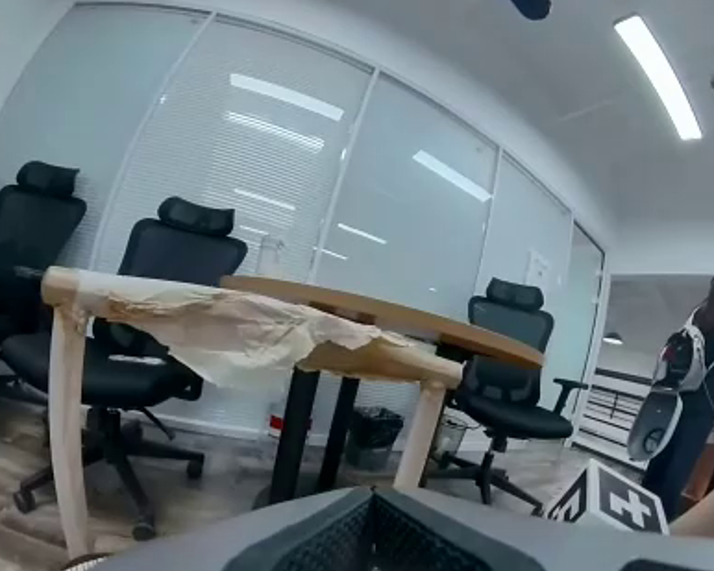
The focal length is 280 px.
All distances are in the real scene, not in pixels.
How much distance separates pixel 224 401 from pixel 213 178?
113.1 centimetres

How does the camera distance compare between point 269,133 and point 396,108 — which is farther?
point 396,108

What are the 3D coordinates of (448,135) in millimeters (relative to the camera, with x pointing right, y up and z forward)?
(618, 1056, 1835)

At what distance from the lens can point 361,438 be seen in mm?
1272

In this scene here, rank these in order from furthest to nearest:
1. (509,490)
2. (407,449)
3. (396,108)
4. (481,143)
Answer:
1. (481,143)
2. (396,108)
3. (509,490)
4. (407,449)

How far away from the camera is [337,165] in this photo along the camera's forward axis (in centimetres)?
154.1

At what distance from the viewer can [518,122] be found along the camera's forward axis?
7.027 feet

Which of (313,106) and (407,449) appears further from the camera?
(313,106)

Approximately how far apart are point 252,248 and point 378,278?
0.684m

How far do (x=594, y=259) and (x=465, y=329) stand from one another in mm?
3264

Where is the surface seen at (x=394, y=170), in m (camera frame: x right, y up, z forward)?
(0.222, 0.694, 1.660)

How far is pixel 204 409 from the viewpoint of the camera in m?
1.214

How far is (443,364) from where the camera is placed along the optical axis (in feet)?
0.885

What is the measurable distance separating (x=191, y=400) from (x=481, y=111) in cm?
259.4

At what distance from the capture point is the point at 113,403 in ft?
1.566

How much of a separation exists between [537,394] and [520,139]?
2088 mm

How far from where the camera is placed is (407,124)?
5.650 feet

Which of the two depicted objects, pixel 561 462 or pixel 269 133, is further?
pixel 561 462

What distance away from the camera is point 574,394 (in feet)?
7.741

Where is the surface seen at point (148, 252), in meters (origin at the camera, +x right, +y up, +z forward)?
(-0.875, 0.173, 1.046)

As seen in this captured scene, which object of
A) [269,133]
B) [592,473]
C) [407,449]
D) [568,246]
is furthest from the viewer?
[568,246]

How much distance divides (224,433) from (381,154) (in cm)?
179.1

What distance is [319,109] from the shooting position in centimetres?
152.7
